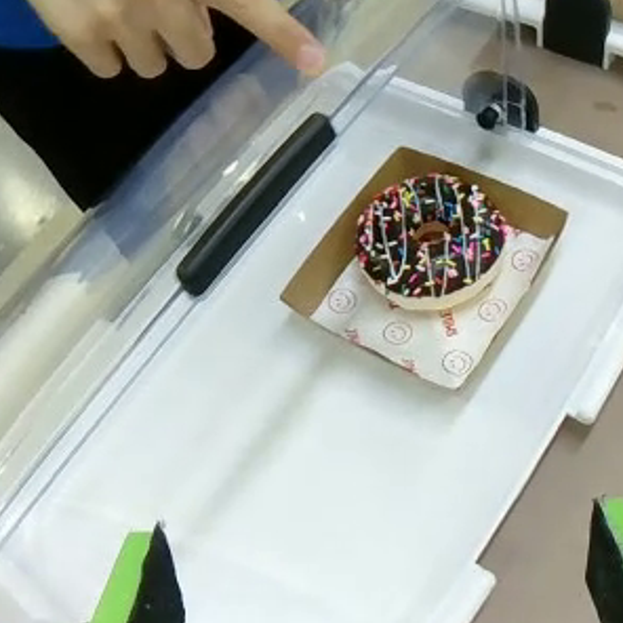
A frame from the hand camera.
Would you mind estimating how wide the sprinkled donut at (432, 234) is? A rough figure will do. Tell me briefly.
The sprinkled donut at (432, 234): about 4 in.
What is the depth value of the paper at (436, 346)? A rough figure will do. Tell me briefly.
Roughly 18 in.
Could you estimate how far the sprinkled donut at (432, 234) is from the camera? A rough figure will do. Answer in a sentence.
Its depth is about 19 in.
